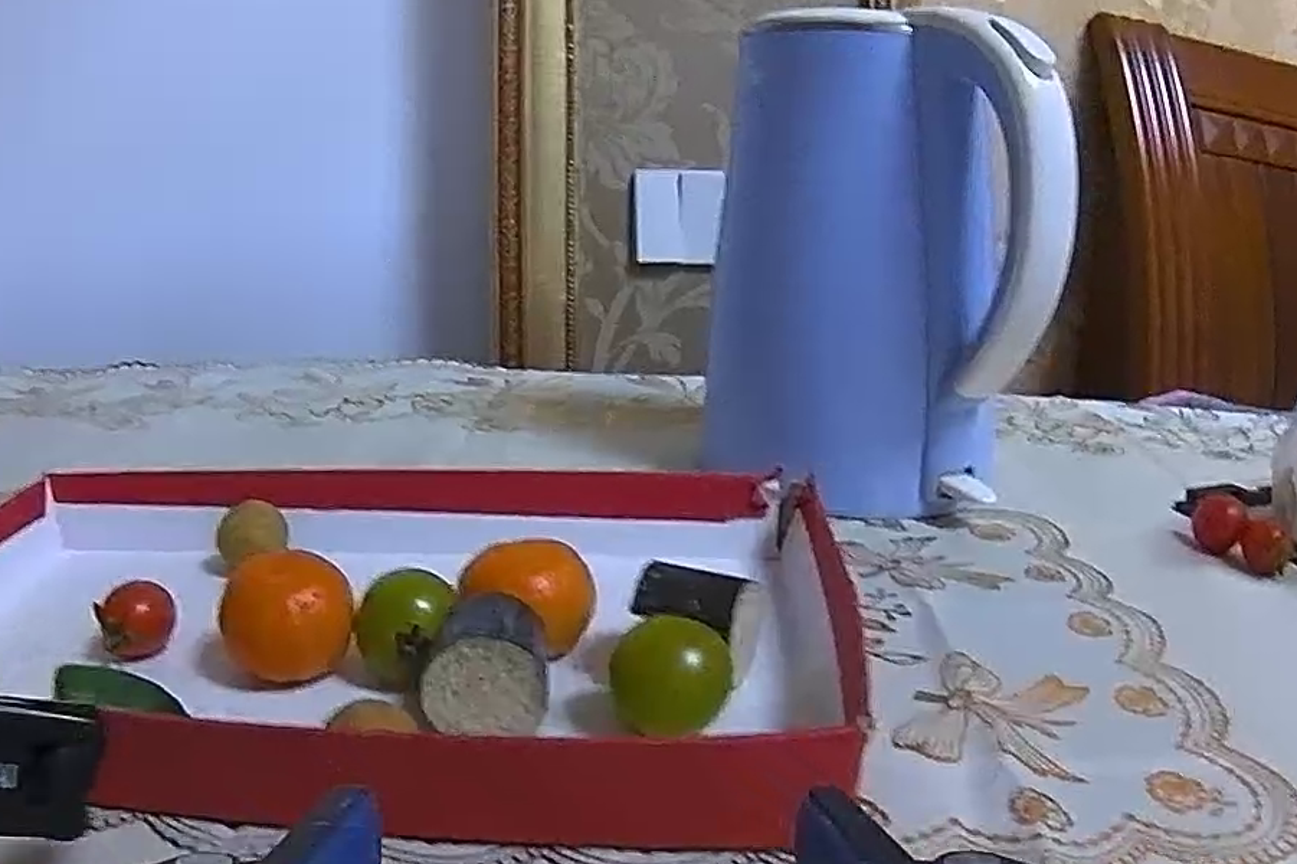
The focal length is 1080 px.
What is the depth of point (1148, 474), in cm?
55.3
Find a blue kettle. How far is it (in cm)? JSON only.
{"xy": [870, 308], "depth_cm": 45.3}
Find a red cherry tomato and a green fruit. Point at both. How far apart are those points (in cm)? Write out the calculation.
Red cherry tomato: at (134, 614), depth ≈ 33.0 cm
Green fruit: at (670, 667), depth ≈ 28.7 cm
Gap across the image ≈ 17.1 cm
Depth gap = 33.0 - 28.7 = 4.3 cm
Distance = sqrt(gap across the image^2 + depth gap^2) = sqrt(17.1^2 + 4.3^2) = 17.6 cm
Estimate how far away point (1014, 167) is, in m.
0.39
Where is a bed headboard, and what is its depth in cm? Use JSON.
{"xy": [1268, 205], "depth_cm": 99.1}
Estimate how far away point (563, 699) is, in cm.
32.3
